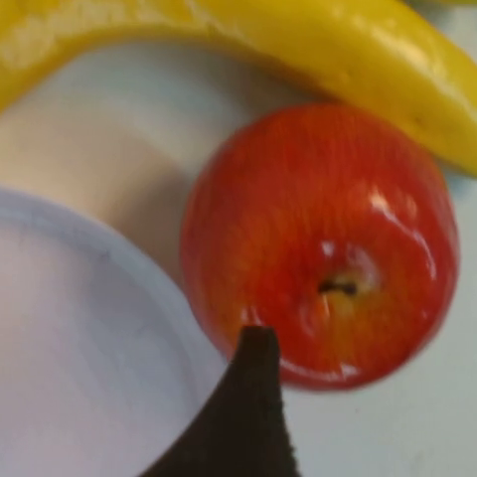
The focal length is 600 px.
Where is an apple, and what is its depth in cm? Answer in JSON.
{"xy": [319, 229], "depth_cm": 14.8}
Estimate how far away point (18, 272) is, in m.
0.219
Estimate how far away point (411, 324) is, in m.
0.156
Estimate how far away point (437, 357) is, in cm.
23.3
